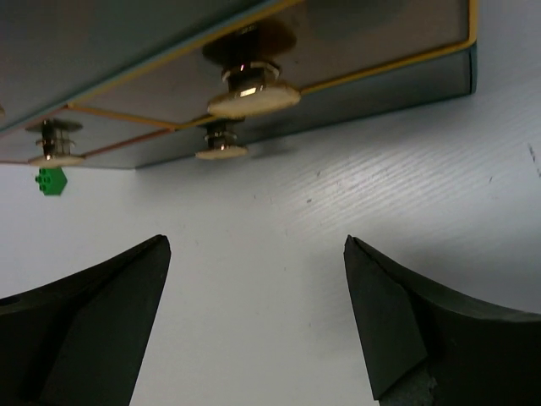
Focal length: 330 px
What's the distance to the spot at (26, 210) from the camera position (mm)? No need to be exact. Answer in JSON. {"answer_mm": 514}
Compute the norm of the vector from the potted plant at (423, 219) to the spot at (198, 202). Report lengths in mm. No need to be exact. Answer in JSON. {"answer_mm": null}
Find the depth of the spot at (177, 305). Report lengths in mm. No need to be exact. Answer in JSON. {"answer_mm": 342}
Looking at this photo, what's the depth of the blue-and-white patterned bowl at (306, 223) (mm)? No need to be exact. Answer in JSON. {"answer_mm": null}
